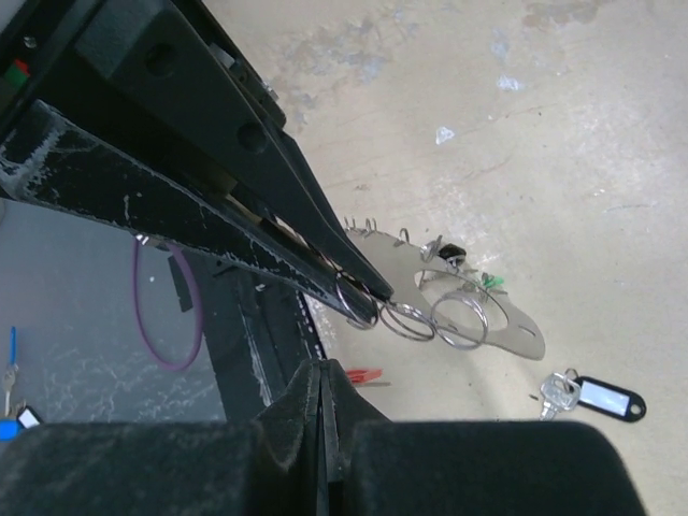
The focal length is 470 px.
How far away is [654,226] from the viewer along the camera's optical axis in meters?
0.351

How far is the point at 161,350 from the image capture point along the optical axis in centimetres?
47.7

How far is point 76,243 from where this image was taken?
1.827ft

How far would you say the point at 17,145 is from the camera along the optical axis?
9.7 cm

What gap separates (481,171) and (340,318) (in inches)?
7.02

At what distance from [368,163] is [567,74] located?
7.24 inches

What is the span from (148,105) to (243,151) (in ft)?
0.095

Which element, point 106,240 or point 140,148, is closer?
point 140,148

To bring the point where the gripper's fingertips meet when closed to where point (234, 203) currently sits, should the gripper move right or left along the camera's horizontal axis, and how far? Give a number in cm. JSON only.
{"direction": "left", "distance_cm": 2.6}

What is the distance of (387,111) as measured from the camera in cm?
45.2

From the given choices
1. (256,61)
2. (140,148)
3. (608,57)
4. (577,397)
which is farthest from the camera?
(256,61)

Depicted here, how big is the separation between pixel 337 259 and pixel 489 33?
0.369 meters

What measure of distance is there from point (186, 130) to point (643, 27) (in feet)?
1.378

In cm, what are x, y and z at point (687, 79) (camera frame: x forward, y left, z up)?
(36.5, -26.3, 13.7)

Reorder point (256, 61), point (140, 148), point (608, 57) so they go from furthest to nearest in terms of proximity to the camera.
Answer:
point (256, 61)
point (608, 57)
point (140, 148)

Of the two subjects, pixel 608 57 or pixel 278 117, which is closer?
pixel 278 117

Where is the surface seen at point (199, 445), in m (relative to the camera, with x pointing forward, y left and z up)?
(0.033, 0.010, -0.014)

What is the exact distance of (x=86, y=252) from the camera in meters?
0.548

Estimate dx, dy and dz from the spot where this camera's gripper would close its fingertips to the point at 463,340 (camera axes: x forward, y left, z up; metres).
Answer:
(0.036, -0.054, -0.004)

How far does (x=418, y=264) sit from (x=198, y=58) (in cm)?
12.5

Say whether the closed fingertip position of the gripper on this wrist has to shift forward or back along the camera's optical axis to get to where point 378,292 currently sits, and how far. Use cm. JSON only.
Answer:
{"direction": "forward", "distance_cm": 2.2}

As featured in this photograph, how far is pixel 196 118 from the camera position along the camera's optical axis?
11.5cm

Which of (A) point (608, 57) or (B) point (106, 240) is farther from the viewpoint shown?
(B) point (106, 240)

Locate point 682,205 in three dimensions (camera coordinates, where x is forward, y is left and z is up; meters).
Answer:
(0.348, -0.247, 0.038)

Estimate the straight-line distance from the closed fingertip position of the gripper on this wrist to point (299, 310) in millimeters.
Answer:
292

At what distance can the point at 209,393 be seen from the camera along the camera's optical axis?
447mm

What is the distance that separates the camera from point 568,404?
344 mm
